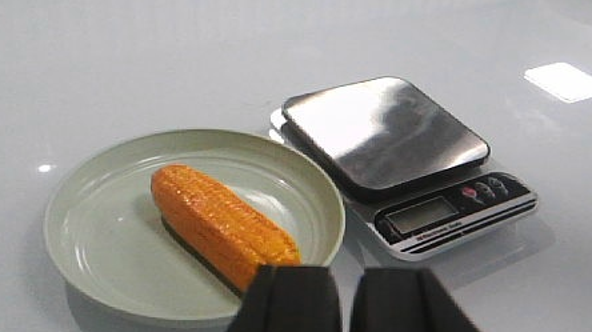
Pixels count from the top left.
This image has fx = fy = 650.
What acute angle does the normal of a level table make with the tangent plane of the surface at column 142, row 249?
approximately 87°

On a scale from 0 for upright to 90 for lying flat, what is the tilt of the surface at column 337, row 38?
approximately 90°

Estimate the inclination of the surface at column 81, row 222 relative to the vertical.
approximately 66°

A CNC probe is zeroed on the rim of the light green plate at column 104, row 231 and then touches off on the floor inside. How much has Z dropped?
approximately 2.0 cm

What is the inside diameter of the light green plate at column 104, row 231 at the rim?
approximately 18.4 cm

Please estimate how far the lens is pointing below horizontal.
approximately 36°

